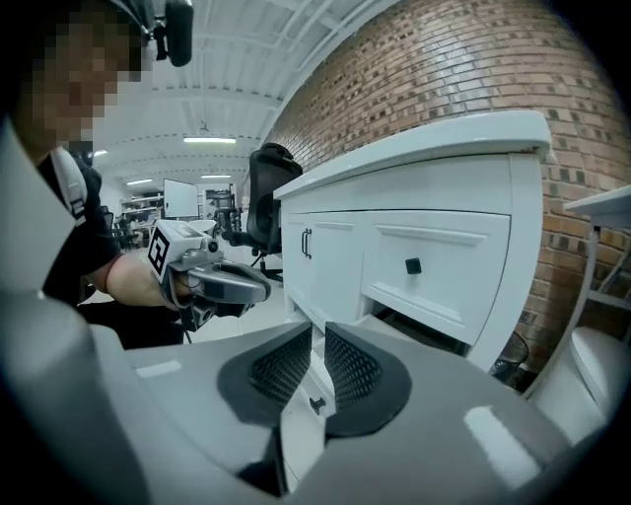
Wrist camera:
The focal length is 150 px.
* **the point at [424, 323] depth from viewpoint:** 24.2 cm
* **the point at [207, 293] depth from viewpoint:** 15.8 cm
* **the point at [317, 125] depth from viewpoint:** 116.6 cm
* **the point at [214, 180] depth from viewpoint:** 409.6 cm
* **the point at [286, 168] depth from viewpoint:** 102.5 cm
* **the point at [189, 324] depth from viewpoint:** 16.6 cm
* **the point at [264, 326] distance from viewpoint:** 84.0 cm
